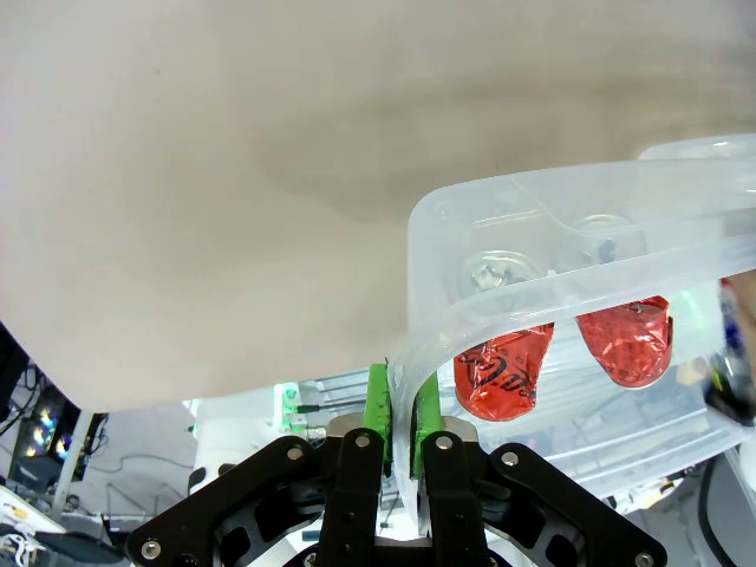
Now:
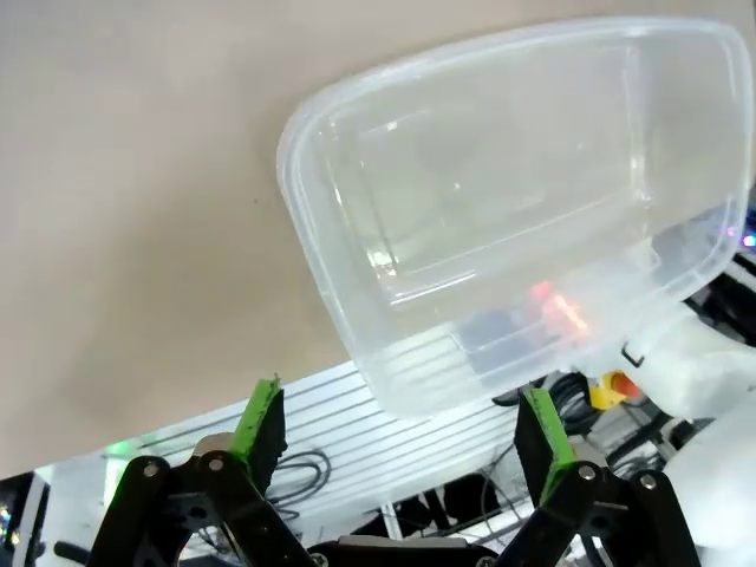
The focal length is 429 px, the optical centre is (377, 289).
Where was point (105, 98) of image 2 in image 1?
[511, 80]
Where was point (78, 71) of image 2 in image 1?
[492, 45]
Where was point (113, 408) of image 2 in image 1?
[383, 338]
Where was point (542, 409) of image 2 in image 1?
on the gripper
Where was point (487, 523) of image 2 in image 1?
[569, 468]
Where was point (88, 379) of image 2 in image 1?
[373, 311]
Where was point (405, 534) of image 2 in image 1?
hidden
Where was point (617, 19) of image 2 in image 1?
out of view
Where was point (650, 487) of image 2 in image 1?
on the gripper
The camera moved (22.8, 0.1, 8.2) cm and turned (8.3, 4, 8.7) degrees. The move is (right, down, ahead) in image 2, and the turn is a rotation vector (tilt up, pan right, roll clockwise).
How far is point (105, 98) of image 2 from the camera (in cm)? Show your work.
Same point in image 1: (511, 80)
Lens distortion: too large to triangulate
Depth ≈ 21.5 cm
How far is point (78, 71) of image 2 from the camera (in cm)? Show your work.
Same point in image 1: (492, 45)
Lens distortion: too large to triangulate
Depth ≈ 20.0 cm
